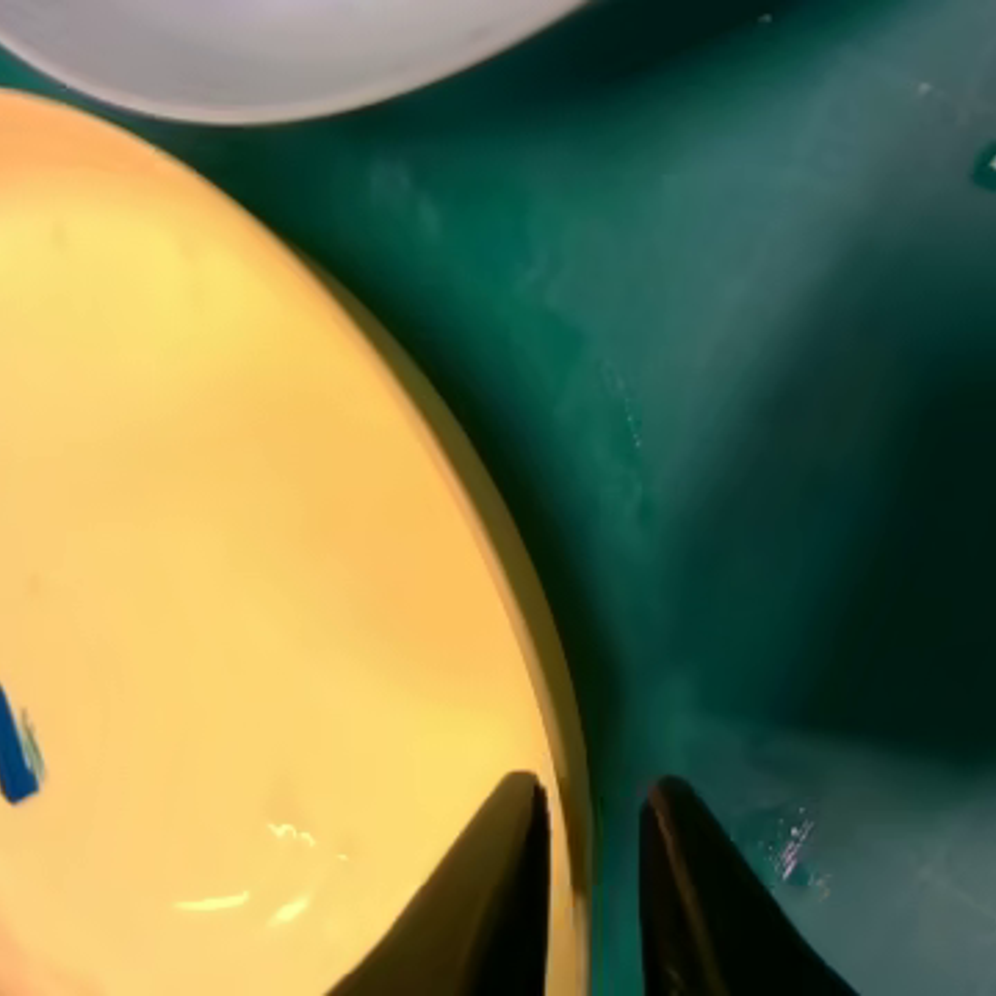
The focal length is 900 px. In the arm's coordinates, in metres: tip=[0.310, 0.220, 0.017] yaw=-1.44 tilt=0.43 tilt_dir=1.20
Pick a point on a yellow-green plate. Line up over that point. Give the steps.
Yellow-green plate: at (128, 474)
Where the gripper would land: (650, 737)
Offset right in the image ~ -0.081 m
Offset up in the image ~ 0.028 m
Image right, in the arm's axes = (cos(yaw), sin(yaw)) = (cos(-1.44), sin(-1.44)) = (0.130, -0.991)
Image up, in the arm's axes = (-sin(yaw), cos(yaw)) = (0.991, 0.130)
Move = offset right * image right + offset up * image up = -0.081 * (0.130, -0.991) + 0.028 * (0.991, 0.130) = (0.017, 0.084) m
New position = tip + move = (0.310, 0.220) + (0.017, 0.084) = (0.327, 0.304) m
Length of the move = sqrt(0.017**2 + 0.084**2) = 0.086 m
Lined up to begin with (within 0.02 m)? 0.086 >= 0.02, so no
